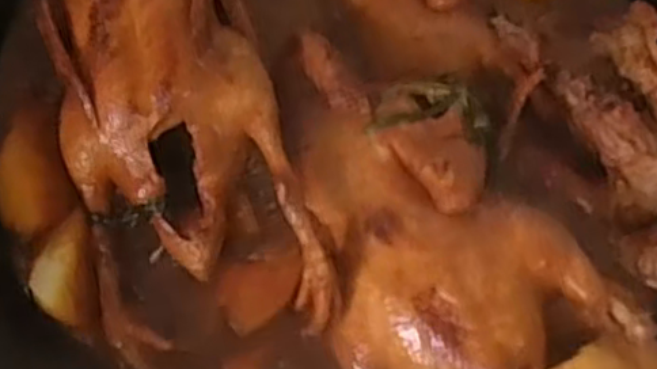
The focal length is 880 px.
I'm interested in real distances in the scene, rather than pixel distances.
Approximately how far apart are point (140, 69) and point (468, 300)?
0.847 feet

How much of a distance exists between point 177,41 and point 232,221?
0.132m

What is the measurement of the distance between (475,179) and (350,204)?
82 millimetres

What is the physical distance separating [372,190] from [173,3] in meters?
0.186

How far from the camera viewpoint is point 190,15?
0.590m

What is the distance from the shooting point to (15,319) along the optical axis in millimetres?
559

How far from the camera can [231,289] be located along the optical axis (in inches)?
24.14

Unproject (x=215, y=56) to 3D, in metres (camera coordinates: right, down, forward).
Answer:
(-0.076, -0.086, 0.583)

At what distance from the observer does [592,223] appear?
663 millimetres

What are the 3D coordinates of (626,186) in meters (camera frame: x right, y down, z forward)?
(0.201, 0.001, 0.654)

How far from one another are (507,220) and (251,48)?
20.4 cm

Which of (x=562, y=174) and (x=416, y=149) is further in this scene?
(x=562, y=174)

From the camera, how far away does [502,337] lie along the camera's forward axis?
0.549 meters

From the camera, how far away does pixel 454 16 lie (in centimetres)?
68.8

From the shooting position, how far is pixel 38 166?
60.1 centimetres

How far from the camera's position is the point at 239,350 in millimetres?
592

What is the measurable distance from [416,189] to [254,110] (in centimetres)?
11.8

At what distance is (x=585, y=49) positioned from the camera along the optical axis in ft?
2.307

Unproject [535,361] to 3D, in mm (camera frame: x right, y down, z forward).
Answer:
(120, 105, 556)

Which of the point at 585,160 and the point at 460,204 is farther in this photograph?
the point at 585,160
